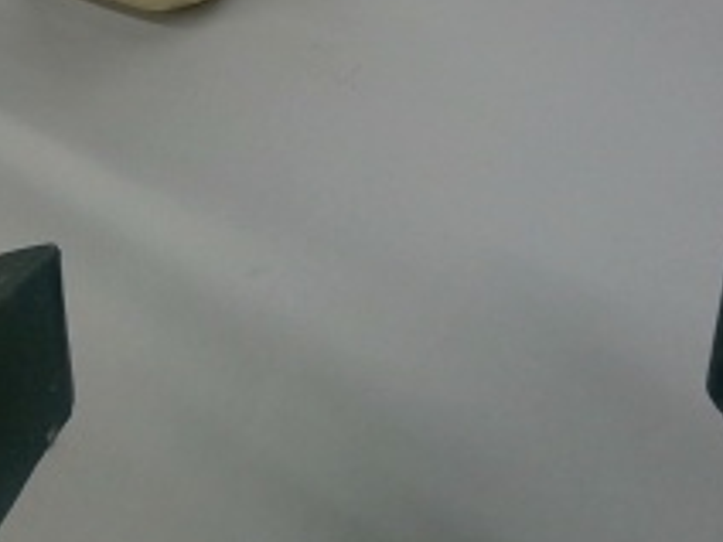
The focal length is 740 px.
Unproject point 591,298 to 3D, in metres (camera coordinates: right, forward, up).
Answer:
(0.050, 0.166, -0.006)

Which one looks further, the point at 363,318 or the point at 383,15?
the point at 383,15

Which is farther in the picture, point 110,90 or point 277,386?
point 110,90

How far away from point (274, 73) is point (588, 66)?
0.087 m

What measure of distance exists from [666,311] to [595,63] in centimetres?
7.7

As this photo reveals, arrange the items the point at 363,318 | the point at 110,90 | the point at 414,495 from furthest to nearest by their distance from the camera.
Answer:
the point at 110,90, the point at 363,318, the point at 414,495

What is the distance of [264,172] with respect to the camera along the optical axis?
190 mm

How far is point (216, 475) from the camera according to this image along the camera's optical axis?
149 millimetres

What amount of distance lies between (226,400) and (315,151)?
70mm

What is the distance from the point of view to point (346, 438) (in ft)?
0.499

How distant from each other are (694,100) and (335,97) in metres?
0.094

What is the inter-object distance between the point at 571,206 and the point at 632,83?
0.045 metres

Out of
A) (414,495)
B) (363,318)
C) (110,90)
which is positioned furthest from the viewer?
(110,90)

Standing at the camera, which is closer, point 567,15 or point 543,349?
point 543,349

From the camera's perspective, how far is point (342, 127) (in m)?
0.196

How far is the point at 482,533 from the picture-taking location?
0.464 ft

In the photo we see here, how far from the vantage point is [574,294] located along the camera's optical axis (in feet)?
0.547

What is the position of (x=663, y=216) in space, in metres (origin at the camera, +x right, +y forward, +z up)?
(0.070, 0.176, 0.013)

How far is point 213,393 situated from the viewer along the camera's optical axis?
0.158 metres

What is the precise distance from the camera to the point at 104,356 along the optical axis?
164 millimetres

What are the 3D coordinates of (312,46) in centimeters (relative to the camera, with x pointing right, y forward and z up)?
(-1.5, 21.4, 6.6)

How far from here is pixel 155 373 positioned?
161mm

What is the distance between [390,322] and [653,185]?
2.87 inches
